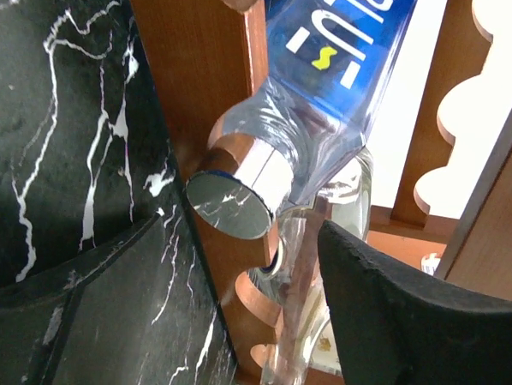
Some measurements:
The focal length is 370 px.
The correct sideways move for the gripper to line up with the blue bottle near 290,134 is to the right.
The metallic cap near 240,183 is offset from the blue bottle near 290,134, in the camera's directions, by 18 millimetres left, 18 millimetres down and 13 millimetres back.
